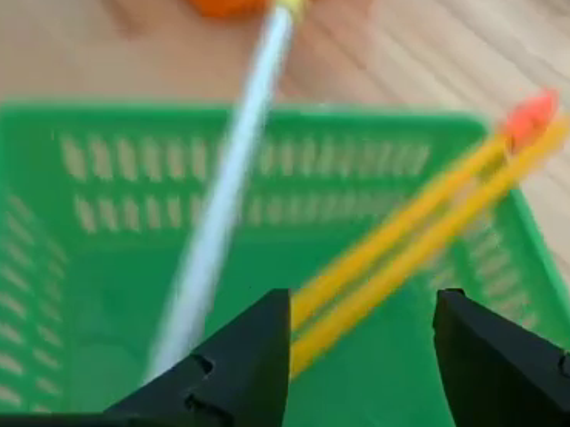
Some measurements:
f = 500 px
What's the fingertip-to-target distance if the target is the green bin at <34, 276>? A rough figure will do.
=> 10 centimetres
